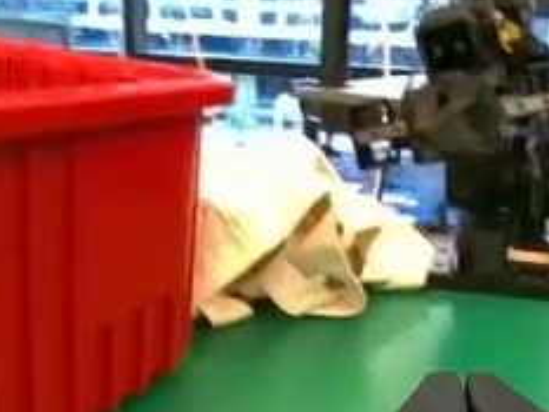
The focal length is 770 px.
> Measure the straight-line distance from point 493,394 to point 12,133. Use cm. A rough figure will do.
It comes to 31 centimetres.
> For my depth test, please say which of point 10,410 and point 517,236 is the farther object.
Point 517,236, I'd say.
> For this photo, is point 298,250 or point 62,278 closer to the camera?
Point 62,278 is in front.
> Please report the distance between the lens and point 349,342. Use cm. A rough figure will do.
Looks like 64 centimetres.
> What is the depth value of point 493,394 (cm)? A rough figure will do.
Estimated at 9 centimetres.
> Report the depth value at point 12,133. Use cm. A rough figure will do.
Somewhere near 36 centimetres.
